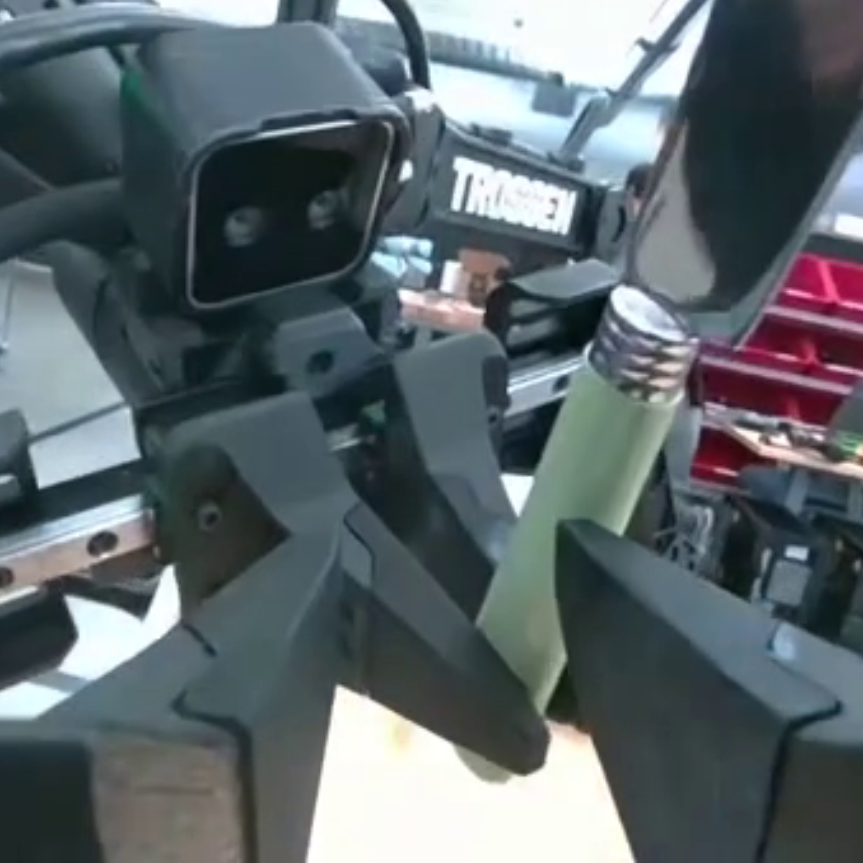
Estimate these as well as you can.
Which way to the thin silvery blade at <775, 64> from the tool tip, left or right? Right for the thin silvery blade at <775, 64>.
